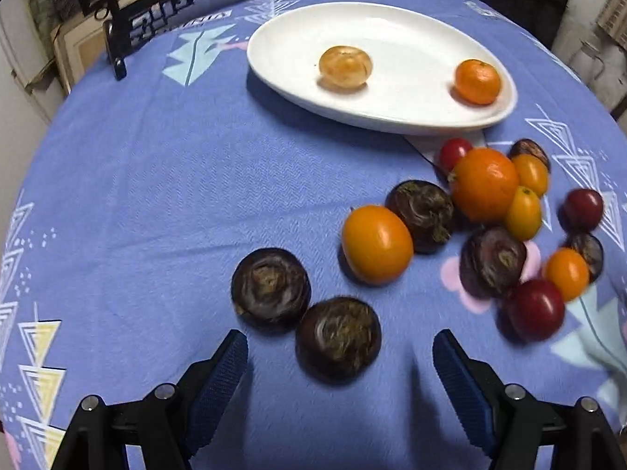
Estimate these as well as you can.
1. Determine the physical width of the dark purple fruit at (339, 337). Tell me briefly.
That'd be about 4.0 cm.
2. Work out how far the dark purple fruit at (339, 337) is from the orange mandarin at (477, 82). Tell me briefly.
About 22.8 cm, straight-line.
3. Give me the range from the camera to the blue patterned cloth at (135, 178). Tell me briefly.
17.4 cm.
4. Pick the nearer of the pale yellow fruit at (346, 67) and the dark purple fruit at (339, 337). Tell me briefly.
The dark purple fruit sits closer.
